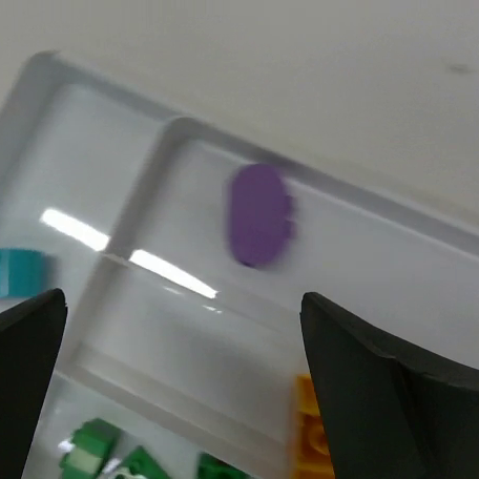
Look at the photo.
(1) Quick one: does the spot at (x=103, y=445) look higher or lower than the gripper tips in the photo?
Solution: lower
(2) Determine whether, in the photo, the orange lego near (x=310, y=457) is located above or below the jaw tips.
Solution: below
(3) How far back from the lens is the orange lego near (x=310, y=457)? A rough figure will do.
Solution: 226 mm
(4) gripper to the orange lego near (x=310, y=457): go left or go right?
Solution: right
